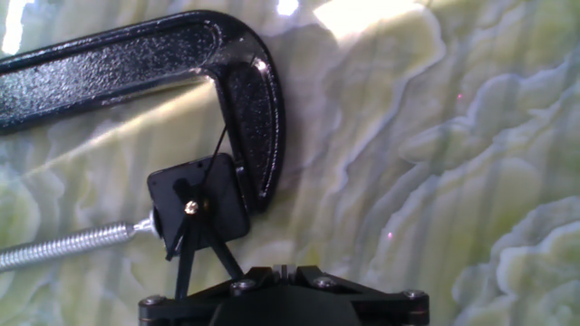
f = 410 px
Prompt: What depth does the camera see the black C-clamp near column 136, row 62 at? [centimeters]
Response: ~25.9cm.

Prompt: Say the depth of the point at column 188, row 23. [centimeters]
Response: ~25.9cm.

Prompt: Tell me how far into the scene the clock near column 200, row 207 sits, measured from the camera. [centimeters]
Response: ~24.2cm.

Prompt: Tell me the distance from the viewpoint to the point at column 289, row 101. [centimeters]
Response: ~27.7cm.

